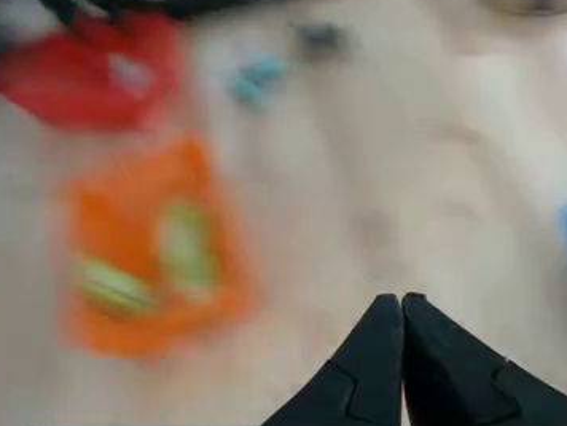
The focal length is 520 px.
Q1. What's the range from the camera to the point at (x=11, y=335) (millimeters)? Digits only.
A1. 417

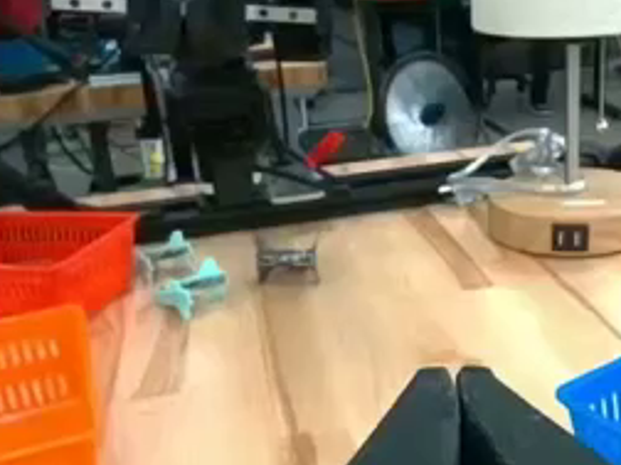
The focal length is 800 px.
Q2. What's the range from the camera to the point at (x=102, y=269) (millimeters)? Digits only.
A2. 604

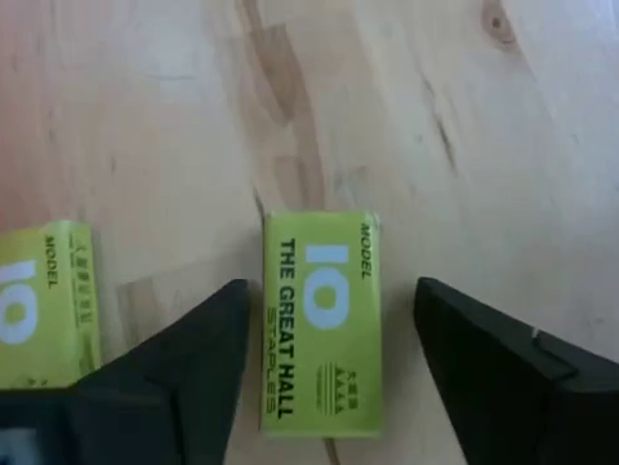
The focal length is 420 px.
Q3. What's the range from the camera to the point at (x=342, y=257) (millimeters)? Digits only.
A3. 100

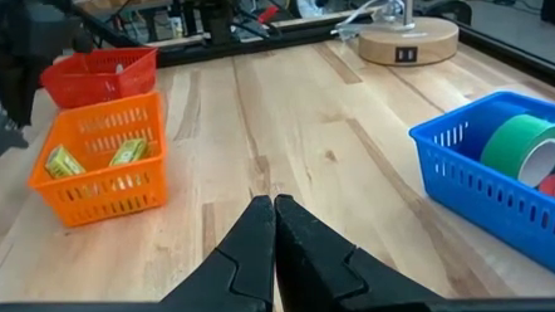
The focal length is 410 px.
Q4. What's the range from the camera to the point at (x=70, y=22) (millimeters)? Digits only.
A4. 389

